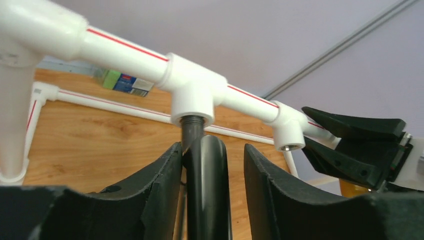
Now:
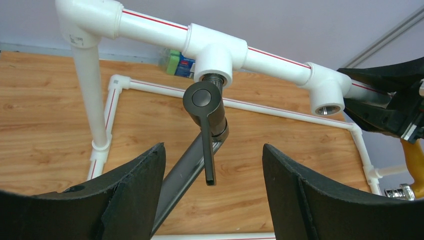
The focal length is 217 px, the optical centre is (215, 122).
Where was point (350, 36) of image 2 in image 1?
[282, 65]
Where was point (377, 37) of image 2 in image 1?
[300, 68]
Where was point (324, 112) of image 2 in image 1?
[286, 149]
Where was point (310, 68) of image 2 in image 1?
[278, 107]
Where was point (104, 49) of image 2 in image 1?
hidden
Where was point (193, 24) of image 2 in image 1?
[173, 55]
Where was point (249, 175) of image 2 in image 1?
hidden
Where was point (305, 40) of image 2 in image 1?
[246, 65]
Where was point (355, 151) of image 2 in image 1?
[286, 167]
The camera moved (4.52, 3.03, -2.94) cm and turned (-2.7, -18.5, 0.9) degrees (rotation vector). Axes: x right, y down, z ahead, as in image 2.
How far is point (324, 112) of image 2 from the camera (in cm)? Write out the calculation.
Match in image 1: (286, 149)
Lens distortion: small
Without the rotation = (286, 149) rotated by (2.7, 18.5, -0.9) degrees = (376, 141)
Parallax in x = 376 - 324 = 52 px
Pixels from centre = 376 - 215 = 161 px
Depth = (focal length * move right - pixels from centre * move ahead) / parallax = (217 * 4.52 - 161 * (-2.94)) / 52 = (980.84 - (-473.34)) / 52 = 1454.18 / 52 = 28.0 cm
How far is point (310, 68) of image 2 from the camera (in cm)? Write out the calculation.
Match in image 1: (278, 107)
Lens distortion: small
Without the rotation = (278, 107) rotated by (2.7, 18.5, -0.9) degrees = (365, 91)
Parallax in x = 365 - 310 = 55 px
Pixels from centre = 365 - 215 = 150 px
Depth = (focal length * move right - pixels from centre * move ahead) / parallax = (217 * 4.52 - 150 * (-2.94)) / 55 = (980.84 - (-441)) / 55 = 1421.84 / 55 = 25.9 cm
